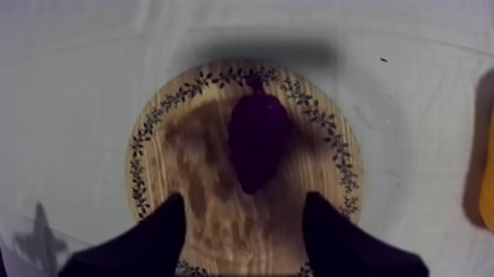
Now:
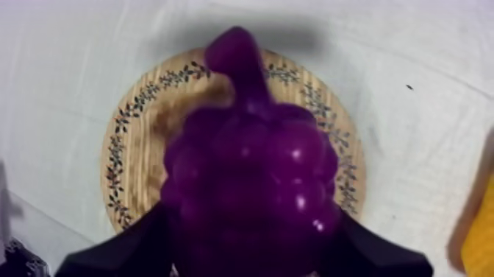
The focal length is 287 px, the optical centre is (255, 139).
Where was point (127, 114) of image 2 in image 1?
[140, 139]
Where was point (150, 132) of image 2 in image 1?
[162, 151]
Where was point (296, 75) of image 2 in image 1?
[274, 74]
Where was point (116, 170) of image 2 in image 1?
[140, 190]
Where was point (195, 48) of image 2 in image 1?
[185, 71]
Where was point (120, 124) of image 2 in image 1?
[136, 149]
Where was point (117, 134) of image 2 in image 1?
[136, 158]
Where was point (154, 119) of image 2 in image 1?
[163, 139]
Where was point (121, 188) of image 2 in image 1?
[148, 205]
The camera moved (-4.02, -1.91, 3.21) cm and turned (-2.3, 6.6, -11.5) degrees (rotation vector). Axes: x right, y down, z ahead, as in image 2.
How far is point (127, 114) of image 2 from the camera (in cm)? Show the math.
In image 1: (140, 139)
Lens distortion: too large to triangulate
Depth by eye: about 30.7 cm
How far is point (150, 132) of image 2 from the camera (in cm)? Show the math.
In image 1: (162, 151)
Lens distortion: too large to triangulate
Depth by eye: about 31.0 cm
